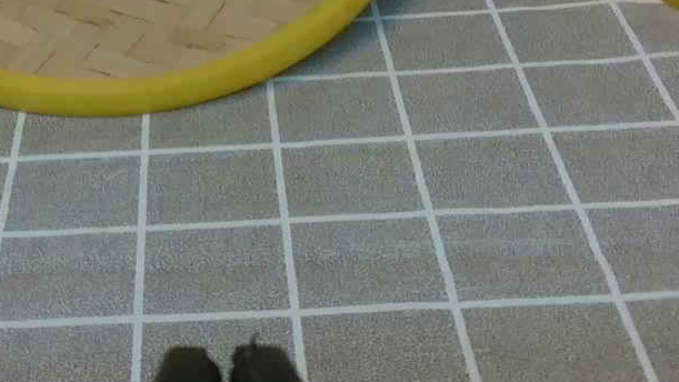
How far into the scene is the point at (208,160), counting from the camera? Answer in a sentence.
Relative to the camera, the point at (208,160) sits at a depth of 34.7 cm.
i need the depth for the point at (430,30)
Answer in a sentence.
The distance between the camera and the point at (430,30) comes out to 41.2 cm.
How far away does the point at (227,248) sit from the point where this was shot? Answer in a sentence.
The range from the camera to the point at (227,248) is 31.7 cm.
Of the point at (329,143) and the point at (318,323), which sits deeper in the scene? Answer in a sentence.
When the point at (329,143) and the point at (318,323) are compared by camera distance, the farther is the point at (329,143).
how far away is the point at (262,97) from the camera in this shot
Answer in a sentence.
The scene depth at the point at (262,97) is 37.5 cm.
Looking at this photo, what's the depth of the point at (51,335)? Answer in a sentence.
Measured from the camera, the point at (51,335) is 28.6 cm away.
